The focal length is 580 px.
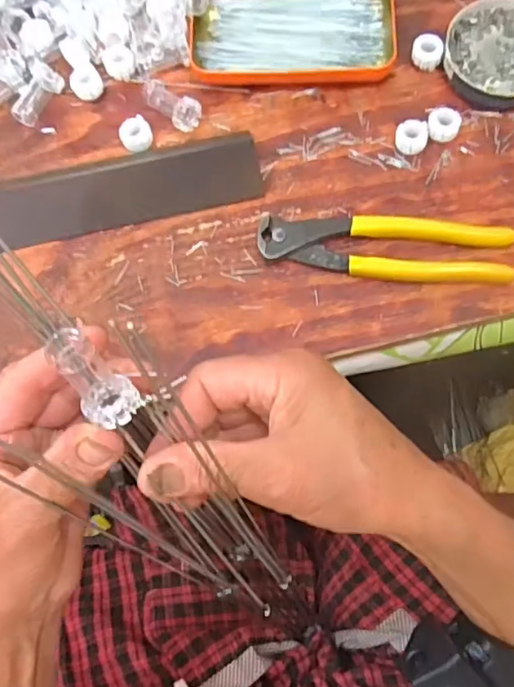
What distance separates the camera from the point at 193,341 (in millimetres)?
386

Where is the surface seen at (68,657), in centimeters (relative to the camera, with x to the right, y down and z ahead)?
(-14.2, 23.7, 43.4)

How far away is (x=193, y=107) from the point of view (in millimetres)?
421

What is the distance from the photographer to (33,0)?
45.7cm

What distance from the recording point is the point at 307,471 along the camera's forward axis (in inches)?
9.21

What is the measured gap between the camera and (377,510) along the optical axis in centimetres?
23.5

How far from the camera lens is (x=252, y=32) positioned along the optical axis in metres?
0.443

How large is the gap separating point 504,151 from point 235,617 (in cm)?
40.2

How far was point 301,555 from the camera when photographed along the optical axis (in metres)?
0.517

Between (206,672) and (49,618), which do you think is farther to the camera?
(206,672)

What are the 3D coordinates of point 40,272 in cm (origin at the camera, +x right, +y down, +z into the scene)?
(-14.6, -4.7, 40.8)

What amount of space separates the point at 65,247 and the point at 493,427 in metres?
0.839

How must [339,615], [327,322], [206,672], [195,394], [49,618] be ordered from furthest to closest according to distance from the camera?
[339,615]
[206,672]
[327,322]
[49,618]
[195,394]

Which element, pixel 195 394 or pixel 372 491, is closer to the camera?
pixel 372 491

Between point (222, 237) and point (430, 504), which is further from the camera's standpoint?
point (222, 237)

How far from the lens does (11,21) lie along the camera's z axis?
17.89 inches

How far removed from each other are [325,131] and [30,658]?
37.2 centimetres

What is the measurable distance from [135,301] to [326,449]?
209 millimetres

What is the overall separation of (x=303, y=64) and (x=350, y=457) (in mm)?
321

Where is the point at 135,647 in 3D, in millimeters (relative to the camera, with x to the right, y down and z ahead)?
(-91, 228, 427)

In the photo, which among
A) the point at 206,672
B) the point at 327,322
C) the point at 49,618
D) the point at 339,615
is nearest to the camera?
the point at 49,618

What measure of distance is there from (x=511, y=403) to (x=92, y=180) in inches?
34.46

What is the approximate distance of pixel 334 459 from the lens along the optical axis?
234 millimetres
